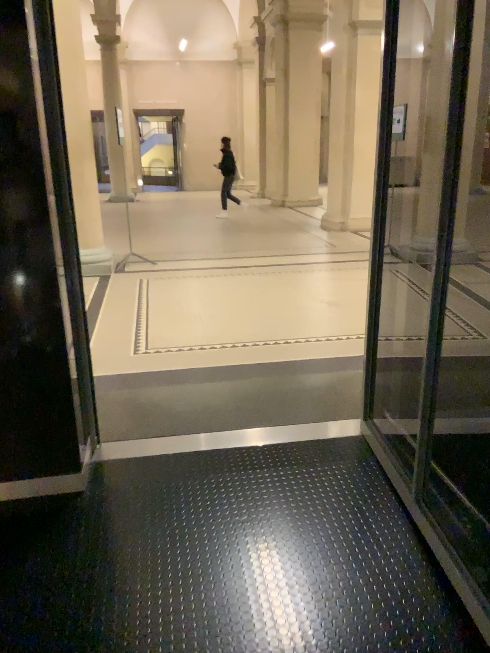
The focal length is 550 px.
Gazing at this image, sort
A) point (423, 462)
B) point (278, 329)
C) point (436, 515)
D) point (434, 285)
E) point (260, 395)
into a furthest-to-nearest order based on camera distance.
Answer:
point (278, 329)
point (260, 395)
point (423, 462)
point (436, 515)
point (434, 285)

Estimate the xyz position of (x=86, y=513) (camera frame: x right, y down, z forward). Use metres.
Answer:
(-0.63, 0.78, 2.19)

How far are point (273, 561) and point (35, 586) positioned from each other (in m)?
0.81

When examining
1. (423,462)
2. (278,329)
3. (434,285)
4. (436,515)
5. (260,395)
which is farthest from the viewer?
(278,329)

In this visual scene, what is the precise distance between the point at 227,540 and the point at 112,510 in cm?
50

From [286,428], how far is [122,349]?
159 centimetres

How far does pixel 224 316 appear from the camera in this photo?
4594 mm

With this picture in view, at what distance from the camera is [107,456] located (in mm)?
2545

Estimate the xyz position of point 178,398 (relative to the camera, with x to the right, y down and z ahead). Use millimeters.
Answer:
(-380, 458, 3176)

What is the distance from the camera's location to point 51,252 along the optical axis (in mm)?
2027

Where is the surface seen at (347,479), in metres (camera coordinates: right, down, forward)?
(0.45, 0.70, 2.38)

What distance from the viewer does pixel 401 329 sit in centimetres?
423

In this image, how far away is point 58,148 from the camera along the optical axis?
2264 mm

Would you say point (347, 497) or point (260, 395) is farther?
point (260, 395)

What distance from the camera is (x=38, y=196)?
2016mm

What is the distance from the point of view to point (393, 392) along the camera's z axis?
9.98 feet

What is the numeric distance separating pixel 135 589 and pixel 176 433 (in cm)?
98

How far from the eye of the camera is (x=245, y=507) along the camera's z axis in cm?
221

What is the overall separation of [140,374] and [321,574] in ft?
6.33

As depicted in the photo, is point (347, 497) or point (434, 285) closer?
point (434, 285)

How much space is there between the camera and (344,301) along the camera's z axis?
492 centimetres

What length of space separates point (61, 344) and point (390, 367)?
6.99 feet
